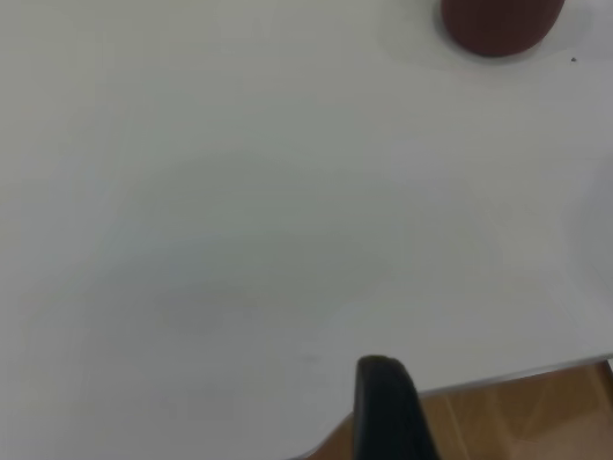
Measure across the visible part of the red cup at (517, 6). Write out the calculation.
Actual size ≈ 9.5 cm
Opposite edges: (441, 6), (562, 6)
Size in pixels = 562 − 441 = 121 px
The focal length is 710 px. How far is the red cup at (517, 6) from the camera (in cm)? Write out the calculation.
Depth = focal length × actual size ÷ size in pixels = 710 × 9.5 ÷ 121 = 55.7 cm
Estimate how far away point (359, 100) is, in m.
0.580
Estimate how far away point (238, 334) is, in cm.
49.4
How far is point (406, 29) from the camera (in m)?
0.611
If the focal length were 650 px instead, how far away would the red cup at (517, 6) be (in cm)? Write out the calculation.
Depth = focal length × actual size ÷ size in pixels = 650 × 9.5 ÷ 121 = 51.0 cm
